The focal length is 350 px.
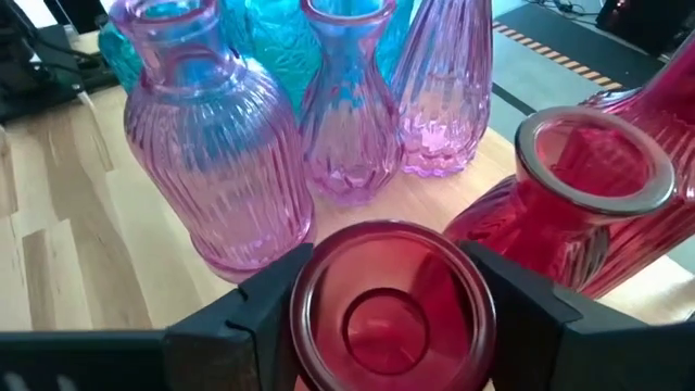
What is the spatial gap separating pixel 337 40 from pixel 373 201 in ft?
0.33

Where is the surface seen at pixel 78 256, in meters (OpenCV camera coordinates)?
(-0.279, 0.060, 0.351)

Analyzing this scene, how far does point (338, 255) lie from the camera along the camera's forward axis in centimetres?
8.3

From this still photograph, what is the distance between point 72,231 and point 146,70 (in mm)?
358

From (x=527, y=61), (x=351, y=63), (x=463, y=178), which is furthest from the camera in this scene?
(x=527, y=61)

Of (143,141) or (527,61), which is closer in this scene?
(143,141)

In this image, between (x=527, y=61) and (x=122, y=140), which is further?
(x=527, y=61)

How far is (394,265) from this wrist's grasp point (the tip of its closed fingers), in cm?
2.3

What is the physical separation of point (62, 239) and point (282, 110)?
371mm

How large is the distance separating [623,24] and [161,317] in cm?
304.8

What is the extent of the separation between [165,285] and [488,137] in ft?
1.03

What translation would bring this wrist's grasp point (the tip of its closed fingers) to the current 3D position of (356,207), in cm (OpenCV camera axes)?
(-1.0, -1.2, 10.1)

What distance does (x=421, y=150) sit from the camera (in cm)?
20.9

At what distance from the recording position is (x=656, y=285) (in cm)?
18.0

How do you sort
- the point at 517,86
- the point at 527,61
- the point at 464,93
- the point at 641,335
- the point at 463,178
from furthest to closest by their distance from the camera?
the point at 527,61 → the point at 517,86 → the point at 463,178 → the point at 464,93 → the point at 641,335

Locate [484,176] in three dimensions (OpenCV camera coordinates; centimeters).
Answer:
(8.3, -1.4, 22.4)

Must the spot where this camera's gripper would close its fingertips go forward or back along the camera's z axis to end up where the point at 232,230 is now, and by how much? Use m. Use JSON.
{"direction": "forward", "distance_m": 0.045}

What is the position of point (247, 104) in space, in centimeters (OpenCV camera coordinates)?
(-3.7, -3.2, 12.0)

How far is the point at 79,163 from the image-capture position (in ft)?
1.40

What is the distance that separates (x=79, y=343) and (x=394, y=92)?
179 millimetres

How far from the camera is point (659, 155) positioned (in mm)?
86

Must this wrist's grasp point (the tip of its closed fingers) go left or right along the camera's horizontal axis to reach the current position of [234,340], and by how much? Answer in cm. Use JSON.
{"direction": "left", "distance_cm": 2.8}

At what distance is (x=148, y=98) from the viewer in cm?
11.2

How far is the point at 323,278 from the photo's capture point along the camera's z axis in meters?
0.08

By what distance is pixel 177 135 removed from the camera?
0.12m

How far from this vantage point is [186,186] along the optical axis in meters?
0.13

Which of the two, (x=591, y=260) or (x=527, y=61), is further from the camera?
(x=527, y=61)
